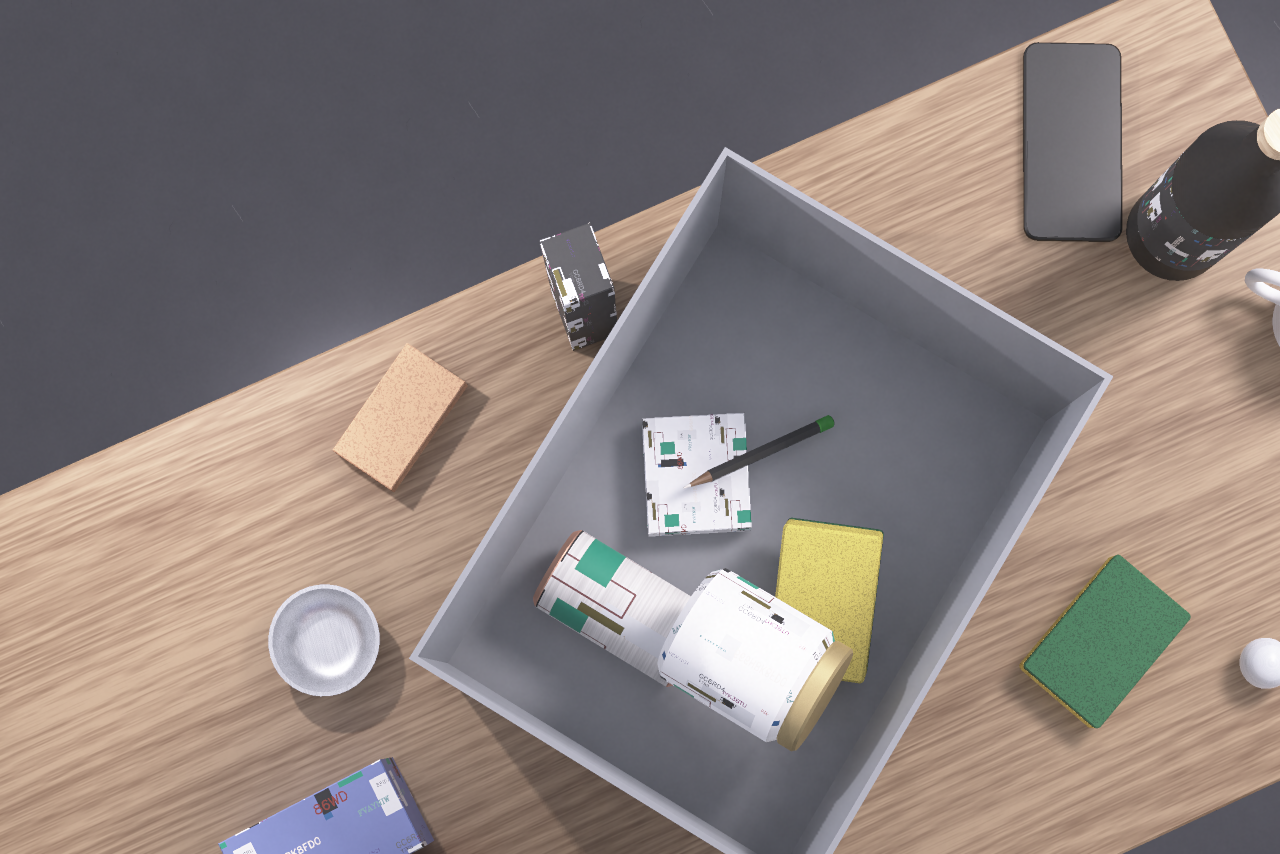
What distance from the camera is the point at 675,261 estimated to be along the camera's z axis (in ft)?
5.107

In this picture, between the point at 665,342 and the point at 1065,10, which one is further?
the point at 1065,10

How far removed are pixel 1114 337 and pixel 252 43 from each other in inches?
47.58

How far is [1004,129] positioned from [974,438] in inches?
9.56

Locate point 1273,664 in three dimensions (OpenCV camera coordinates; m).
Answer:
(0.464, 0.174, 1.618)

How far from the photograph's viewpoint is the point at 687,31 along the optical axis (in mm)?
2512

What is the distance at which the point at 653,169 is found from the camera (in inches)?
98.09

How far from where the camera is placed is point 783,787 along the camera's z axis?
1.643 m

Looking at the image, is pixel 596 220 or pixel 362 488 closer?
pixel 362 488

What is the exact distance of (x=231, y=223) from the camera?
248.6cm

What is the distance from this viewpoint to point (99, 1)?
2519 millimetres

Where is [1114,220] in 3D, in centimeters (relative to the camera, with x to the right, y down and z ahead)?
(36.3, -15.8, 169.1)

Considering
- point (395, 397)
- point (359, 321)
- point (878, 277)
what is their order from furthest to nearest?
point (359, 321) > point (395, 397) > point (878, 277)

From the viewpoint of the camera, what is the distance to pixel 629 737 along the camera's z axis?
5.407ft

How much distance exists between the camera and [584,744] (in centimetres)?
164.7

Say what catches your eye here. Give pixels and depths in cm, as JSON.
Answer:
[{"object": "jar", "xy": [753, 659], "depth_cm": 149.5}, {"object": "ball", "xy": [1261, 663], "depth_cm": 162.0}]

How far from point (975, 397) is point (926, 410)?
0.127 feet

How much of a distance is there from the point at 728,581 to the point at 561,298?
0.227 m
